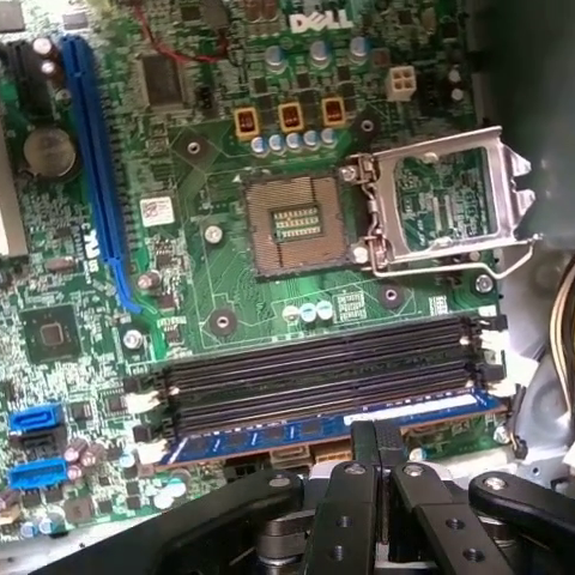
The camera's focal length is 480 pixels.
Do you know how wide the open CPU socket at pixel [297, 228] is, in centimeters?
3.9 cm.

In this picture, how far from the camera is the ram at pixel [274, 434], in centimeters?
18.6 cm.

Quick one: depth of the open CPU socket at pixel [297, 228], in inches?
8.1 in.

